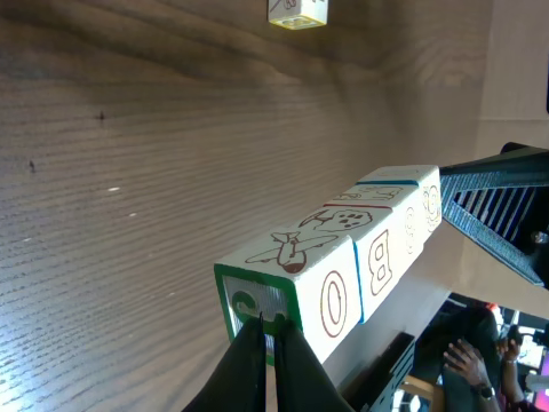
Input: What depth would a depth sensor at the camera report for point [399, 94] (m)?
Output: 0.445
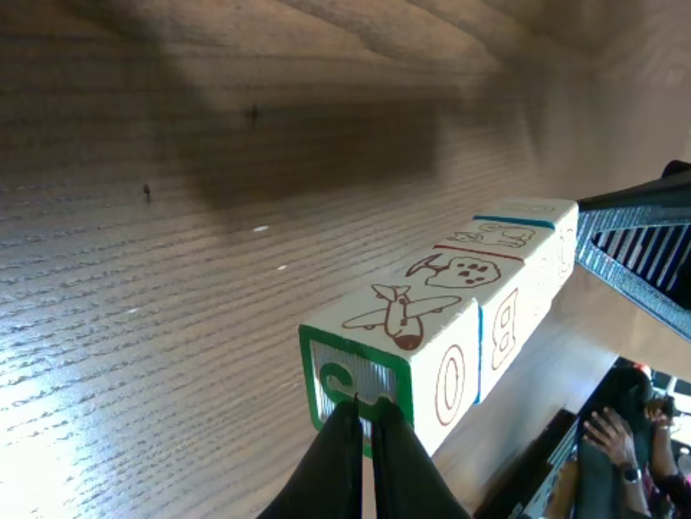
Input: What depth would a depth sensor at the camera report for point [59, 287] (m)?
Output: 0.113
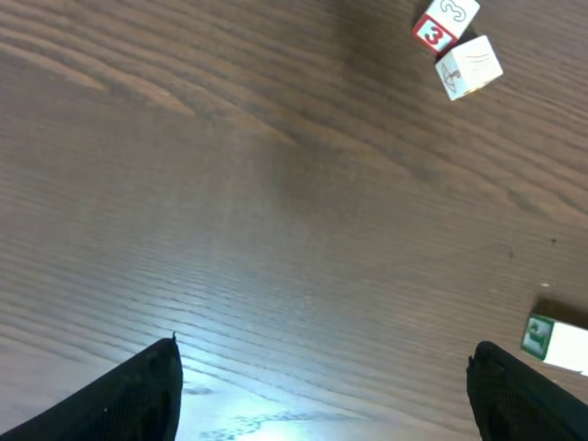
Input: What depth would a depth sensor at the camera report for point [14, 350] (m)?
Output: 0.276
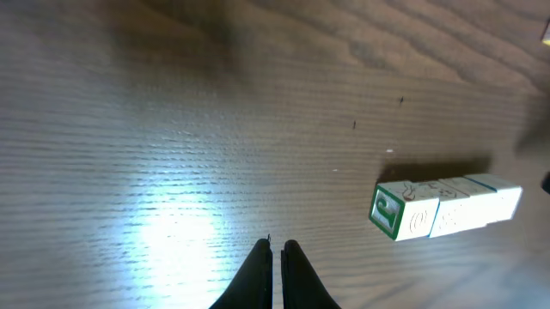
Input: What depth would a depth sensor at the camera report for point [258, 215] (m)?
Output: 0.175
